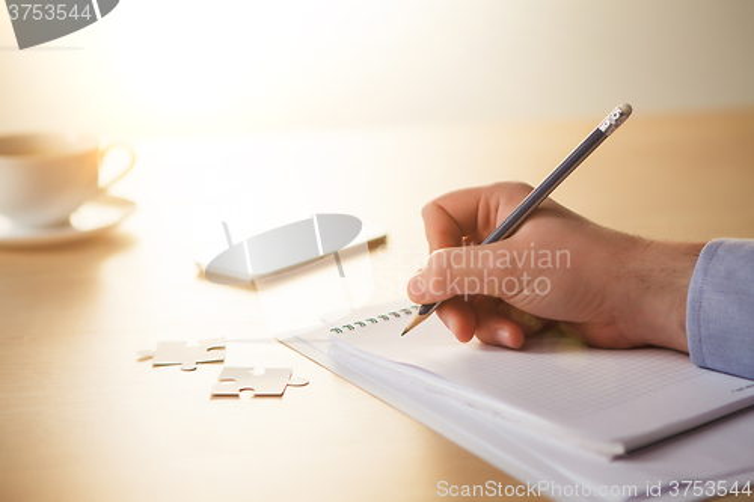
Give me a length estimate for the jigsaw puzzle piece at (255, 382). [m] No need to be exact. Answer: 0.05
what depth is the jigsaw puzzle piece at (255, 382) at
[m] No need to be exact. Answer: 0.58
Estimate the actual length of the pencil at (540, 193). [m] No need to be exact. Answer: 0.18
